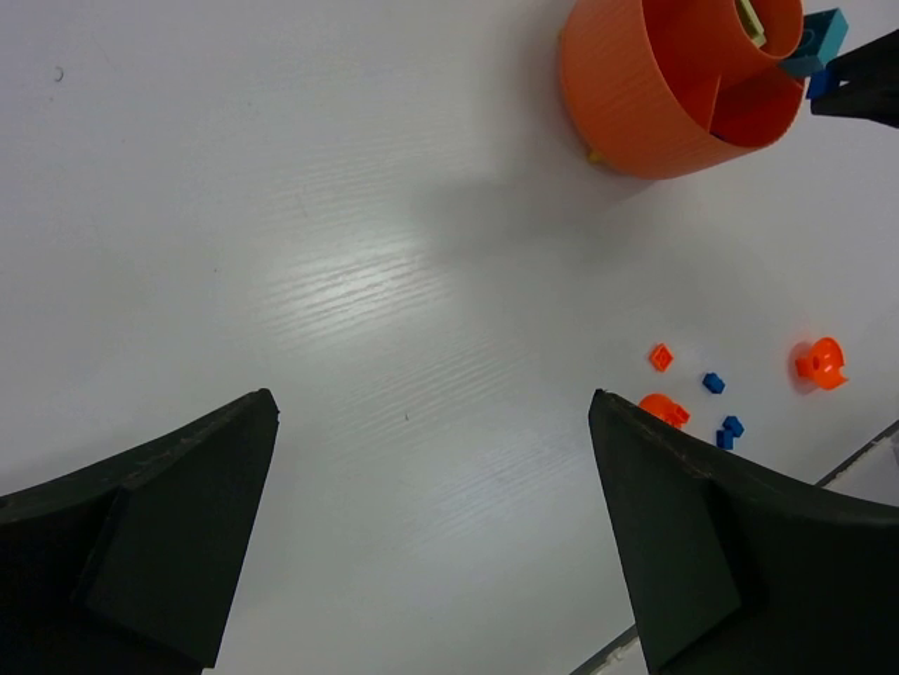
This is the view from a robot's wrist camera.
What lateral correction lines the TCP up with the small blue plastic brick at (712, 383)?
About 214 millimeters right.
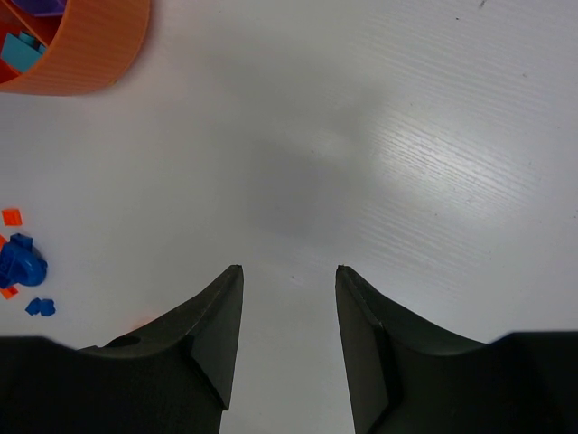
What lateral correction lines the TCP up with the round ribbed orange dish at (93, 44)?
About 120 millimeters left.
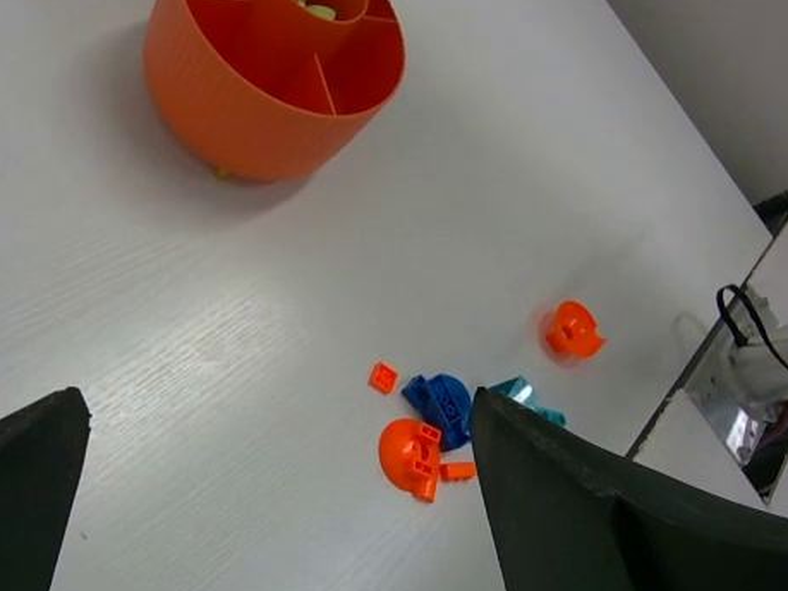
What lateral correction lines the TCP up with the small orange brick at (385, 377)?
About 61 millimeters right.
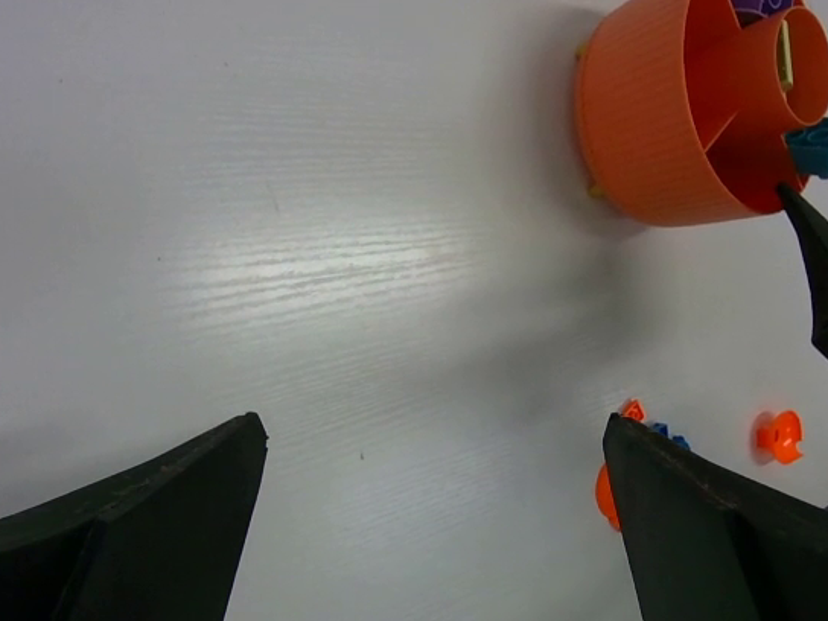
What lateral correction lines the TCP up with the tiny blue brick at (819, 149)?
About 206 millimeters right.
